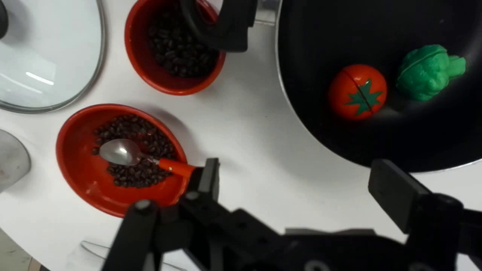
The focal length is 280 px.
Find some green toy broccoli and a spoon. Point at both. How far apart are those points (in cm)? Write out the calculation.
Green toy broccoli: at (429, 68), depth ≈ 26.6 cm
Spoon: at (119, 151), depth ≈ 36.2 cm
Gap across the image ≈ 35.1 cm
Depth gap = 36.2 − 26.6 = 9.6 cm
Total distance = √(gap across the image² + depth gap²) = √(35.1² + 9.6²) = 36.4 cm
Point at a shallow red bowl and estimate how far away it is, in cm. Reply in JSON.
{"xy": [83, 166], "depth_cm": 37.0}
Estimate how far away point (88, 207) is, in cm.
44.3
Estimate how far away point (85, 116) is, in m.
0.32
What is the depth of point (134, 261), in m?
0.08
